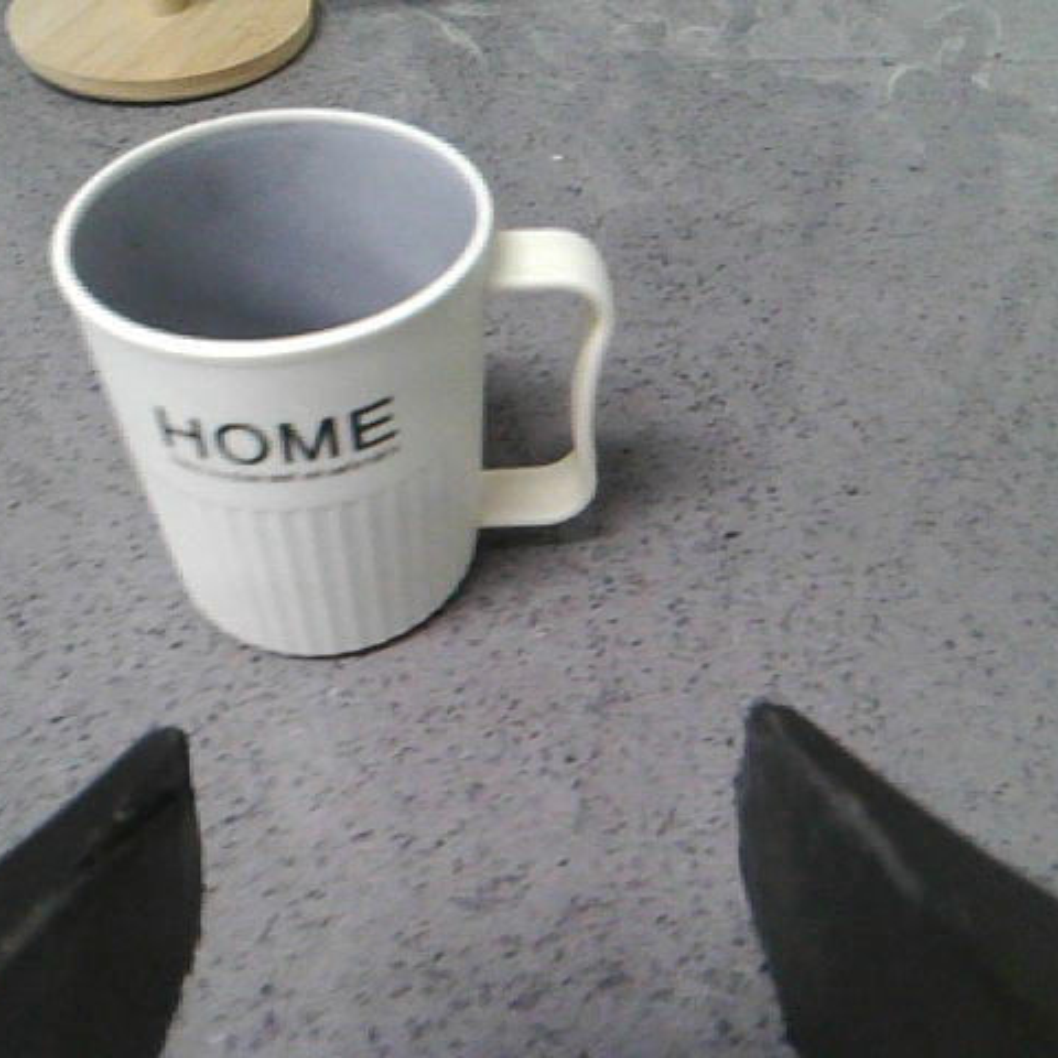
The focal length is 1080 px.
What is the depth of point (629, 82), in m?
0.438
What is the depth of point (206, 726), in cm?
24.3
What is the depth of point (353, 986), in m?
0.204
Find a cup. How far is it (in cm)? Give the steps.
Pixel: (276, 276)
Edges: (263, 113), (459, 583)
Apparent size = √((459 − 263)² + (583 − 113)²) = 509 px
Real size ≈ 11.4 cm
Depth = focal length × real size / apparent size = 1080 × 11.4 / 509 = 24.2 cm
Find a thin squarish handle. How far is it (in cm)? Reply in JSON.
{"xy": [541, 258], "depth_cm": 21.7}
